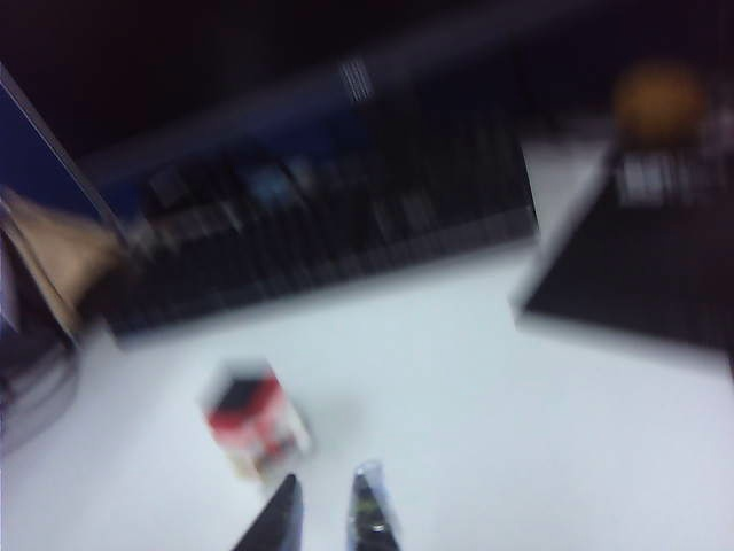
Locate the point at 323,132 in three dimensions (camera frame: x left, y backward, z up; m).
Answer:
(0.060, -0.627, 0.170)

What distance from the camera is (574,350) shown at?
12.47 inches

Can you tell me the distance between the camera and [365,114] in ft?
1.833

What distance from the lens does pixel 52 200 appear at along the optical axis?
0.736 m

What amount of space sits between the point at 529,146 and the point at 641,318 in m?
0.263

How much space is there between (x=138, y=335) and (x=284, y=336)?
184mm

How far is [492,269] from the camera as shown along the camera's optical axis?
1.323 feet

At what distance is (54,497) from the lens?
1.282 ft

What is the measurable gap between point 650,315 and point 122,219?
0.741 metres

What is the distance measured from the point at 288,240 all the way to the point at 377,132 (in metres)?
0.170

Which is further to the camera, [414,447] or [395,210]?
[395,210]

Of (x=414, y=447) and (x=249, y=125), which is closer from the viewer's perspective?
(x=414, y=447)

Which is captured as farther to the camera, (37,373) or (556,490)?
(37,373)

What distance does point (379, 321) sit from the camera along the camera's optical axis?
40.6 centimetres

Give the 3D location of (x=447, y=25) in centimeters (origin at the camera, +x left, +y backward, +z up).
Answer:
(-5.9, -41.9, 19.8)

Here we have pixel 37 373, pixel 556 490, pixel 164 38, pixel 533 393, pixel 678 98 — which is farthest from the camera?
pixel 37 373

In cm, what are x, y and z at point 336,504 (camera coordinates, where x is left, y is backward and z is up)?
(2.1, -29.9, -13.2)

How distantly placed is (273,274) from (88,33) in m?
0.266

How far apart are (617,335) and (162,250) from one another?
1.551ft

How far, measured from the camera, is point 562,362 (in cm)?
31.4

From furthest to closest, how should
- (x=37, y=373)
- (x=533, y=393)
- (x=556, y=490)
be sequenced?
(x=37, y=373) > (x=533, y=393) > (x=556, y=490)

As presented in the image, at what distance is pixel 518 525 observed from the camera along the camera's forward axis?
0.252m

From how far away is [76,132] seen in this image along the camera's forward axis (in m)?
0.519
